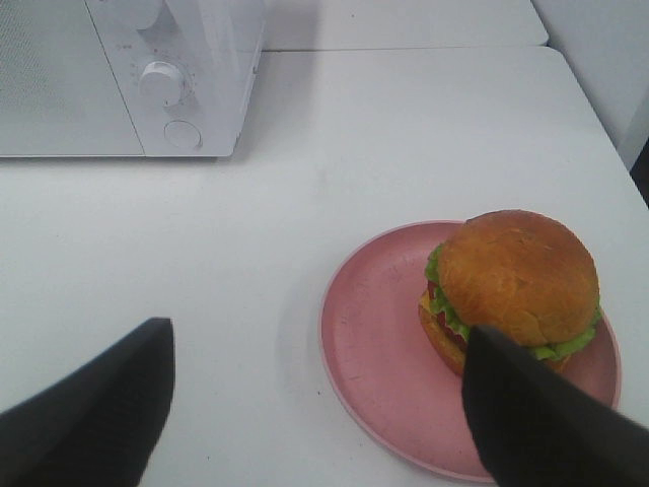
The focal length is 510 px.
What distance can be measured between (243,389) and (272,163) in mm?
252

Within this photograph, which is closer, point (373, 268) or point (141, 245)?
point (373, 268)

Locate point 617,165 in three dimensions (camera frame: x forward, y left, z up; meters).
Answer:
(0.500, -0.286, 0.058)

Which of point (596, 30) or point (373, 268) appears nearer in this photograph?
point (373, 268)

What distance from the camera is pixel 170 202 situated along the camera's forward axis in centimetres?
52.4

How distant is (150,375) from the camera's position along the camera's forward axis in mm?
97

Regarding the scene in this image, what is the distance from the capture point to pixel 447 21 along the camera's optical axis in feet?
2.332

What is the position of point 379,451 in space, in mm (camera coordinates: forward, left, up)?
(343, -37, -153)

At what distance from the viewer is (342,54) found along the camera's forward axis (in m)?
0.682

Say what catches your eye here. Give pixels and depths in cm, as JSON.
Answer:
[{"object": "round pink plate", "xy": [380, 346], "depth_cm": 38.8}, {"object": "burger", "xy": [516, 279], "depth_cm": 30.3}]

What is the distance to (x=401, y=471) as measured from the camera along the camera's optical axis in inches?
13.12

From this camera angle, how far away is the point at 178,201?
1.720ft

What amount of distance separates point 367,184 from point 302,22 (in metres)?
0.352

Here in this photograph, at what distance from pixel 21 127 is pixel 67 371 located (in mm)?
252

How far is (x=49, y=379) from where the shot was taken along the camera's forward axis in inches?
15.87

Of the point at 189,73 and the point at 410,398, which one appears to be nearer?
the point at 410,398

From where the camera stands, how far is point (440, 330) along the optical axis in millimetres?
355

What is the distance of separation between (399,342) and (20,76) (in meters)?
0.407
